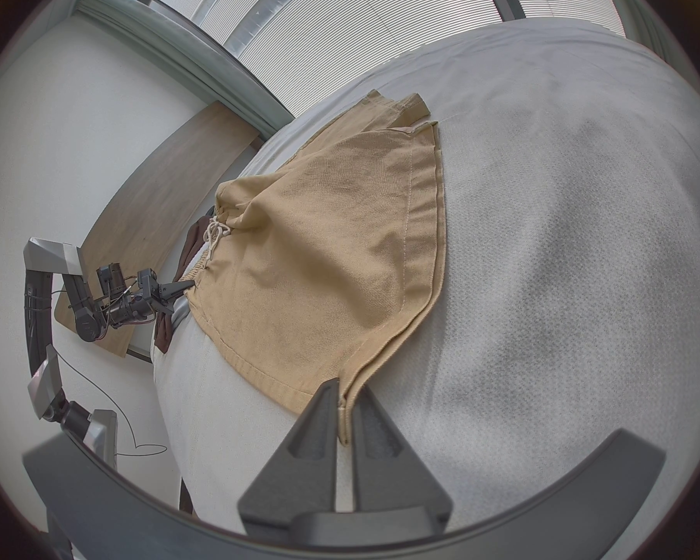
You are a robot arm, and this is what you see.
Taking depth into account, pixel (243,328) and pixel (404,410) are 15.8 centimeters apart.
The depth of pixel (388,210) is 13.4 centimeters.
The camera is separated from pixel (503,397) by 5.7 centimeters.
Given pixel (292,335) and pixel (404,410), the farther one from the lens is pixel (292,335).
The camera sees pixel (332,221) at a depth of 14.5 centimeters.
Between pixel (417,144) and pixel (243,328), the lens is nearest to pixel (417,144).
